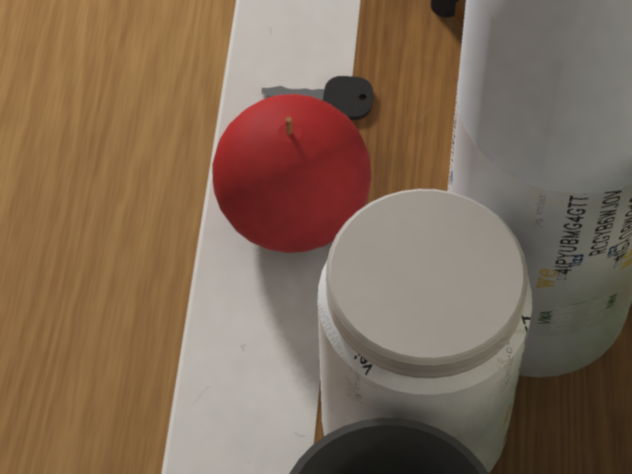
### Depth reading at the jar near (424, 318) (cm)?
Roughly 59.2 cm.

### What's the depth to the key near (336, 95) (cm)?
The key near (336, 95) sits about 80.7 cm away.

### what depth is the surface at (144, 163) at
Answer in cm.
Around 156.1 cm.

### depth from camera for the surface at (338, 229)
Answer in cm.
Estimated at 73.3 cm.

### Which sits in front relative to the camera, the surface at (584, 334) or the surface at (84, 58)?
The closer one is the surface at (584, 334).

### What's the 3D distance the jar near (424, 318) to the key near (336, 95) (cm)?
About 23.9 cm.

